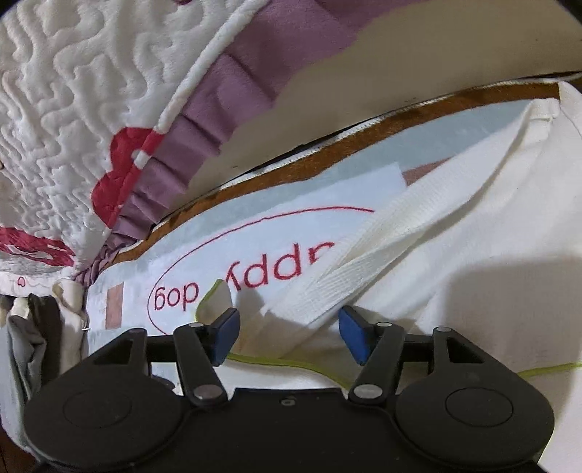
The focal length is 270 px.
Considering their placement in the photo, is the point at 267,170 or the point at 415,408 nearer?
the point at 415,408

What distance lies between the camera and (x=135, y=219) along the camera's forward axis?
298mm

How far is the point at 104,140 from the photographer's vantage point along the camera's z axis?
0.17 metres

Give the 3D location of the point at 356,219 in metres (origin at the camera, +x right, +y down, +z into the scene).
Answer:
(0.047, -0.022, 0.177)

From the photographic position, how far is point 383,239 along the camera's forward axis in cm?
14.0

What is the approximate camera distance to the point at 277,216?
0.706ft

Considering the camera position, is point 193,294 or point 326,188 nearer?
point 326,188

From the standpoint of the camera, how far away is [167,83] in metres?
0.14

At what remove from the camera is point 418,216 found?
140 mm

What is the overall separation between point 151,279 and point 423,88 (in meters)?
0.33

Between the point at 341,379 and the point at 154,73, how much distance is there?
215mm

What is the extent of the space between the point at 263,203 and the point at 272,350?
0.12 metres

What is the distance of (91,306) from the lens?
40.5cm

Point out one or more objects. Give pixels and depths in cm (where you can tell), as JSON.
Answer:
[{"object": "garment", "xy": [473, 273], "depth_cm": 12.5}, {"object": "ribbed band", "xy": [364, 262]}]

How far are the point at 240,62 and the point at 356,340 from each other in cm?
16.5

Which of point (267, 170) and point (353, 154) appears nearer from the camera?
point (353, 154)

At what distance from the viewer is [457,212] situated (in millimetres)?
134

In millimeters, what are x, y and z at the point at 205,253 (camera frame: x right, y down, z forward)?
(-76, 0, 251)
